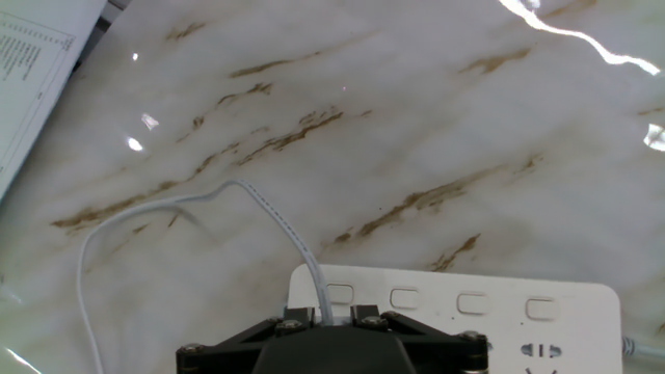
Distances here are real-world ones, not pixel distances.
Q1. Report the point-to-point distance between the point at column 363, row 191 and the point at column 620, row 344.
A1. 18.9 centimeters

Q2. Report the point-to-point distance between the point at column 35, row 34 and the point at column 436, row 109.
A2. 31.5 centimeters

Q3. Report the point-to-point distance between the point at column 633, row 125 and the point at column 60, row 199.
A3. 42.6 centimeters

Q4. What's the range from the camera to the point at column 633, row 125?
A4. 34.2 centimeters

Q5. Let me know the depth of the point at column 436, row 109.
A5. 35.3 centimeters

